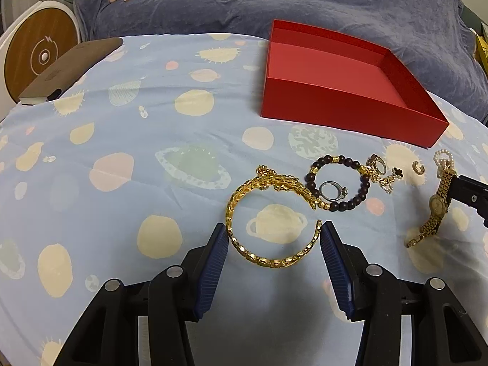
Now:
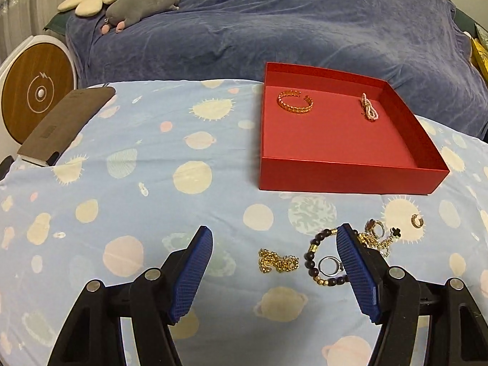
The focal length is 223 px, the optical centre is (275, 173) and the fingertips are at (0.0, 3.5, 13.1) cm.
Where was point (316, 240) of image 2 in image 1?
[317, 163]
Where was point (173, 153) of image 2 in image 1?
[176, 83]
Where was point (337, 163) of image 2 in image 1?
[340, 92]
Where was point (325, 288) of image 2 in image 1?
[325, 212]
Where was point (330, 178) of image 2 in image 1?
[333, 110]
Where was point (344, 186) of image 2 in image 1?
[346, 122]
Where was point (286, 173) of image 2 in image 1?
[289, 97]
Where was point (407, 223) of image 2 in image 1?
[409, 168]
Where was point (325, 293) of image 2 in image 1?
[326, 218]
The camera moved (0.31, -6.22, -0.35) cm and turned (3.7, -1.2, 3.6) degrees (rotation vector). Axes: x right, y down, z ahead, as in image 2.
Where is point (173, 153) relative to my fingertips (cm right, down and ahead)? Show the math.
In image 1: (176, 83)
Lens distortion: too large to triangulate
Depth ≈ 25.4 cm
Right of the camera ≈ -12.7 cm
Down from the camera ≈ -2.5 cm
From the fingertips = (right, down, depth) − fingertips = (-12.7, -2.5, 25.4) − (0.0, 3.5, 13.1) = (-12.7, -6.0, 12.3) cm
Between the fingers? no
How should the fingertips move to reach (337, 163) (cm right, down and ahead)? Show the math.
In image 1: (340, 92)
Lens distortion: too large to triangulate
Depth ≈ 20.8 cm
Right of the camera = (x − centre x) × depth / focal length = (337 − 275) × 20.8 / 223 = 5.8 cm
Down from the camera = (y − centre y) × depth / focal length = (163 − 173) × 20.8 / 223 = -0.9 cm
From the fingertips = (right, down, depth) − fingertips = (5.8, -0.9, 20.8) − (0.0, 3.5, 13.1) = (5.8, -4.4, 7.7) cm
Between the fingers? no
